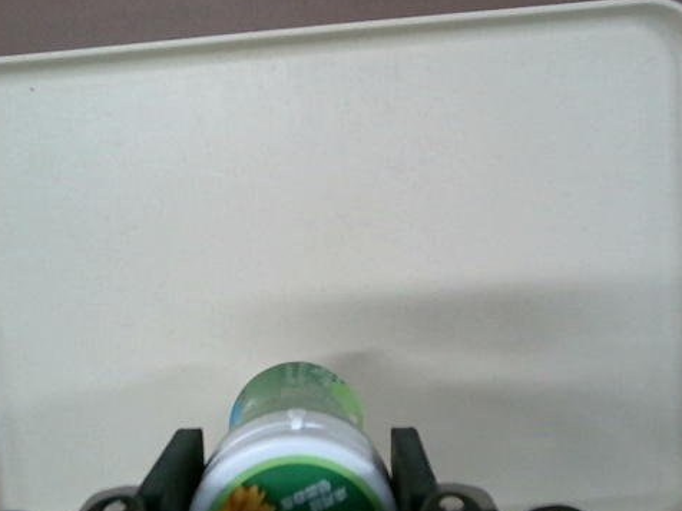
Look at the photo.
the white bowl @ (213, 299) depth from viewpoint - Not in the image.
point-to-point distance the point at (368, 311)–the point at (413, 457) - 6 in.
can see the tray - YES.
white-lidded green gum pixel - (295, 485)
